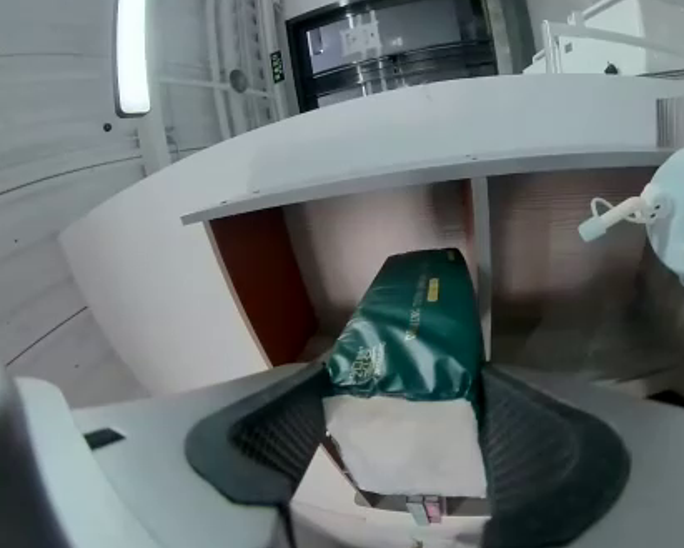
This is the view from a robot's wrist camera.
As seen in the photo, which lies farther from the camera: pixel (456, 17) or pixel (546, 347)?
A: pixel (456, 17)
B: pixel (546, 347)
A: pixel (456, 17)
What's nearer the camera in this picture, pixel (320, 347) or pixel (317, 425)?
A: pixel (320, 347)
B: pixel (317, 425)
B: pixel (317, 425)
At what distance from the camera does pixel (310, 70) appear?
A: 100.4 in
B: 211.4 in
A: 100.4 in
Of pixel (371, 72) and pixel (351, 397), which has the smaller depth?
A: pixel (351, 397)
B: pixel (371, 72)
A: pixel (351, 397)
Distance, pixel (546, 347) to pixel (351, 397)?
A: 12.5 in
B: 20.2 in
A: 12.5 in
